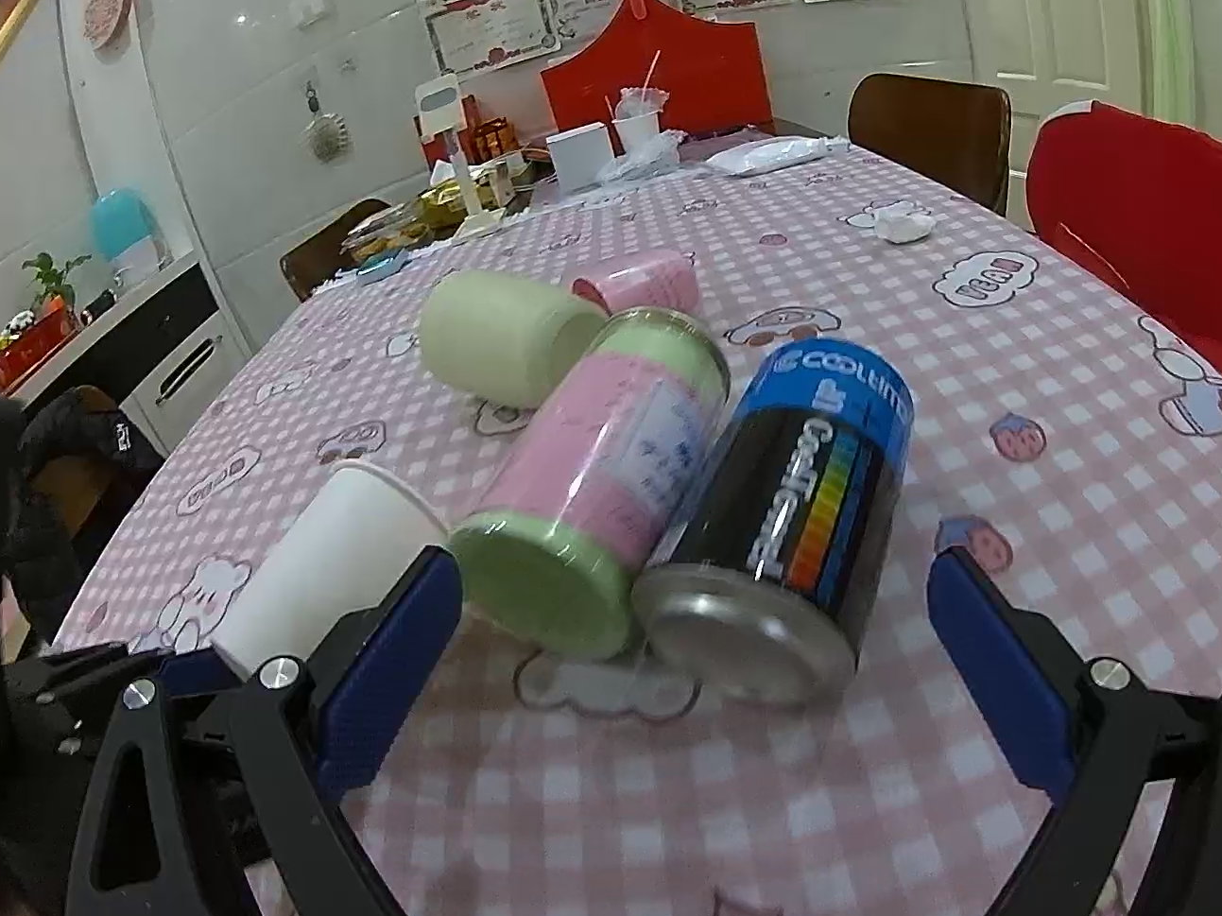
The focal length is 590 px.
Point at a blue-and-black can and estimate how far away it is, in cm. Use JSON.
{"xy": [790, 518], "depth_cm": 14.2}
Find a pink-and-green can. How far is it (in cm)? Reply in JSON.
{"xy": [591, 480], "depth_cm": 17.8}
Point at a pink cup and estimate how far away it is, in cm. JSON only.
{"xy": [644, 284], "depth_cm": 33.1}
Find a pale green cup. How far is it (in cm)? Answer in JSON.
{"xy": [498, 334], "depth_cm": 29.1}
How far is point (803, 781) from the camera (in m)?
0.137
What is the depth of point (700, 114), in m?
1.004
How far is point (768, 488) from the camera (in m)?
0.150
